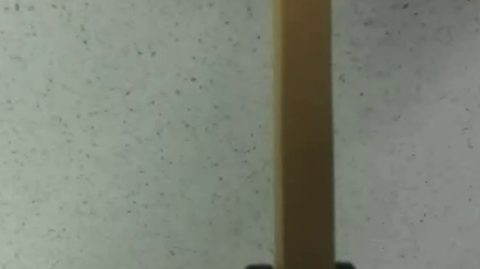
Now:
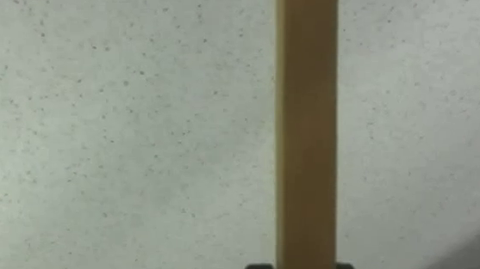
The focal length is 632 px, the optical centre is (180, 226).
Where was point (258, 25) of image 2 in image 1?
hidden
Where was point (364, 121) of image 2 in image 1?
[458, 126]
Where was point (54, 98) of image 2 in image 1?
[104, 114]
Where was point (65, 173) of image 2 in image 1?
[125, 202]
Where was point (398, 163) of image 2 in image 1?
out of view
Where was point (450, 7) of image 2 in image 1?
out of view
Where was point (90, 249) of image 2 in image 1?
out of view
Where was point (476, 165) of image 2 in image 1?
out of view
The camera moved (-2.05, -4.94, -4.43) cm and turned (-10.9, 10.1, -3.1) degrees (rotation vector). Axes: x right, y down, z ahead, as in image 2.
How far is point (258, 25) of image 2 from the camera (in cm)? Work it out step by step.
In image 1: hidden, so can't triangulate
Estimated depth ≈ 32.9 cm
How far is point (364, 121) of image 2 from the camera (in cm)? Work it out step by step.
In image 1: (458, 126)
Lens distortion: small
With the camera's turn undone = (458, 126) rotated by (10.9, -10.1, 3.1) degrees = (351, 20)
Shift in y = 20 − 121 = -101 px
Pixels from centre = 20 − 226 = -206 px
Depth = (focal length × move down − pixels from centre × move ahead) / shift = (632 × (-4.94) − (-206) × (-4.43)) / (-101) = (-3122.08 − 912.58) / (-101) = -4034.66 / (-101) = 39.9 cm
